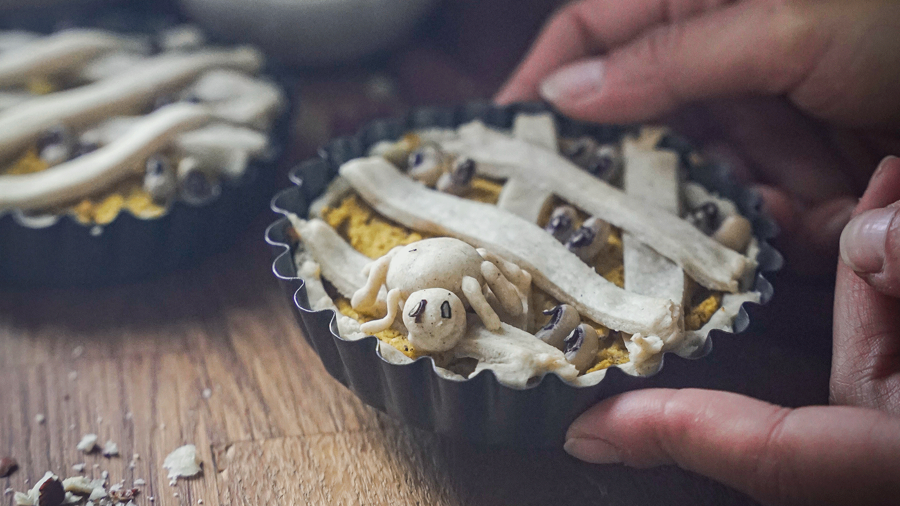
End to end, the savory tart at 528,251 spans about 0.102 metres.
